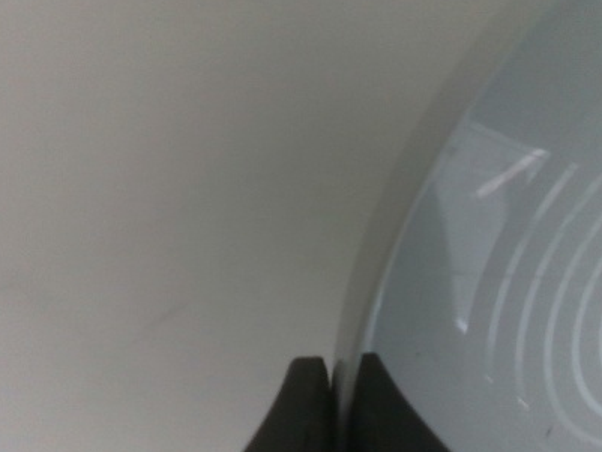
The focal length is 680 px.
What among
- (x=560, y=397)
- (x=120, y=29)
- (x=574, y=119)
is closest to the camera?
(x=574, y=119)

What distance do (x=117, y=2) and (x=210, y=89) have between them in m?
0.033

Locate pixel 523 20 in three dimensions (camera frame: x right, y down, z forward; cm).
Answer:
(6.5, -6.0, 19.8)

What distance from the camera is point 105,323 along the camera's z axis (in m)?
0.195

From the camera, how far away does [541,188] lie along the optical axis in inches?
5.01

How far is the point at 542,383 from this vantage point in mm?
142

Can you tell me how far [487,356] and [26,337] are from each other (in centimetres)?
12.7

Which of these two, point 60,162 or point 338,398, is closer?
point 338,398

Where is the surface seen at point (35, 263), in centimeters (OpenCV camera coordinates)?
(-7.3, 1.0, 19.0)

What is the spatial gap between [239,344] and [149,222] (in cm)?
4.5

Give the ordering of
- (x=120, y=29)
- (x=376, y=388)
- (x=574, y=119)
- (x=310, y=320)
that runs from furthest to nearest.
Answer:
(x=310, y=320)
(x=120, y=29)
(x=574, y=119)
(x=376, y=388)

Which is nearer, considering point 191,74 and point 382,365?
point 382,365

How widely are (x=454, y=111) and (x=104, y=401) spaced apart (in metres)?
0.132

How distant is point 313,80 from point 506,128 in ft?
0.270

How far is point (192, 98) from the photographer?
0.190 metres

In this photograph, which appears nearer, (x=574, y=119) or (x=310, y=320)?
(x=574, y=119)

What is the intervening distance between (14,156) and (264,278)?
76 mm

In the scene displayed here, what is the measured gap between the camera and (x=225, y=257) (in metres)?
0.198

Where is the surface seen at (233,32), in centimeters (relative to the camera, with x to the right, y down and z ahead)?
(-1.9, -5.3, 18.9)

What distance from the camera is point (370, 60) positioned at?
19.6 cm

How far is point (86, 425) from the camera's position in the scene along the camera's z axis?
196 millimetres

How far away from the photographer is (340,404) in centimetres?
11.1

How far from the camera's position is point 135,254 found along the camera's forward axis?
0.194 metres
